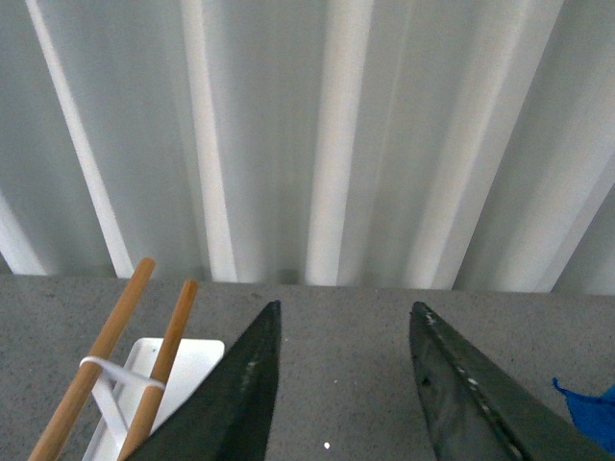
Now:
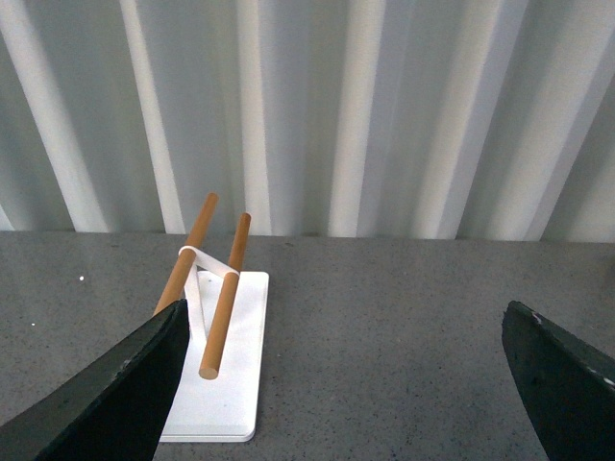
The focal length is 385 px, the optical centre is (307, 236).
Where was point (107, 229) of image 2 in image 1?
[45, 271]
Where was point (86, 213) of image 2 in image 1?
[18, 255]
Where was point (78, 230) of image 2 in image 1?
[13, 271]
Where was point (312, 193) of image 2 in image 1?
[286, 235]
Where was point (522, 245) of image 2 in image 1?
[531, 299]
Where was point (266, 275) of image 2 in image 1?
[222, 344]
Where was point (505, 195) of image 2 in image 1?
[514, 242]
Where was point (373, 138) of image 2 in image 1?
[356, 180]
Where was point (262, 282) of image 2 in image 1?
[217, 354]
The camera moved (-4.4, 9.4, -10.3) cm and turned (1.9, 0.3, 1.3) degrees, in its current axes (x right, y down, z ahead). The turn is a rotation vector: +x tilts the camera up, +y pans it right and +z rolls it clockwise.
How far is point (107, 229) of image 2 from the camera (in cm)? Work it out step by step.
Same point in image 1: (45, 271)
Lens distortion: small
Without the rotation = (45, 271) rotated by (-1.9, -0.3, -1.3) degrees = (42, 290)
Disparity in x = 42 - 107 = -65 px
Pixels from centre = 42 - 307 = -265 px
Depth = (focal length · move right - pixels from centre · move ahead) / disparity = (385 · (-4.4) - (-265) · (-10.3)) / (-65) = (-1694 - 2729.5) / (-65) = -4423.5 / (-65) = 68.1 cm
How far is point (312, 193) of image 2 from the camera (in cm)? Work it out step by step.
Same point in image 1: (286, 235)
Lens distortion: small
Without the rotation = (286, 235) rotated by (-1.9, -0.3, -1.3) degrees = (284, 248)
Disparity in y = 248 - 193 = 55 px
Pixels from centre = 248 - 236 = 12 px
Depth = (focal length · move down - pixels from centre · move ahead) / disparity = (385 · 9.4 - 12 · (-10.3)) / 55 = (3619 - (-123.6)) / 55 = 3742.6 / 55 = 68.0 cm
